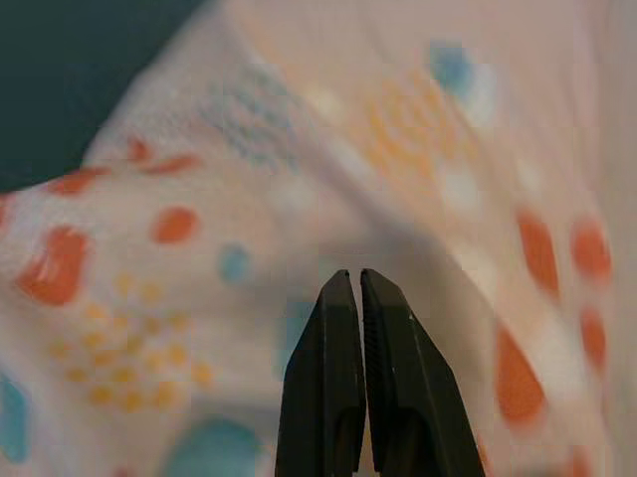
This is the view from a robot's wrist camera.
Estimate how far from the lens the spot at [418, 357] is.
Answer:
76 mm
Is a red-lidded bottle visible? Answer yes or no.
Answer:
no
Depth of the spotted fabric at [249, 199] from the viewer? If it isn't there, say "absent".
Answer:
132 mm
